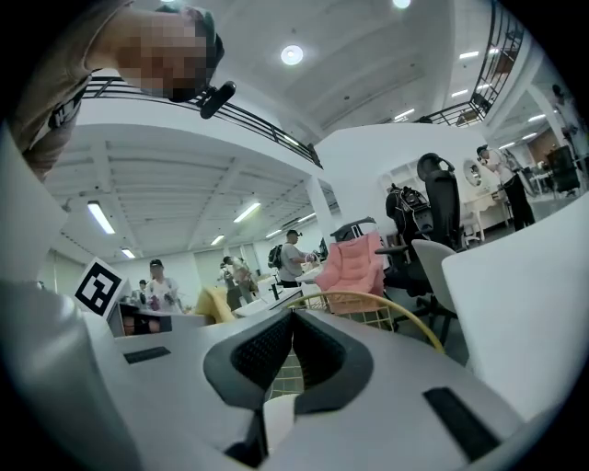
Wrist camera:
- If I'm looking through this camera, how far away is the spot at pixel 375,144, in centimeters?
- Somewhere near 260.7 cm.
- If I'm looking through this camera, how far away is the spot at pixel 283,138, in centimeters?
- Somewhere near 282.7 cm.
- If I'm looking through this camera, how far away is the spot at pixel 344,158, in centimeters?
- Somewhere near 311.6 cm.
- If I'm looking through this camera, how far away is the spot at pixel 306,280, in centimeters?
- Somewhere near 204.4 cm.
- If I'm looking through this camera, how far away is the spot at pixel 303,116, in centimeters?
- Somewhere near 430.2 cm.
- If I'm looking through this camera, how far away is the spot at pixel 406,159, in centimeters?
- Somewhere near 223.6 cm.
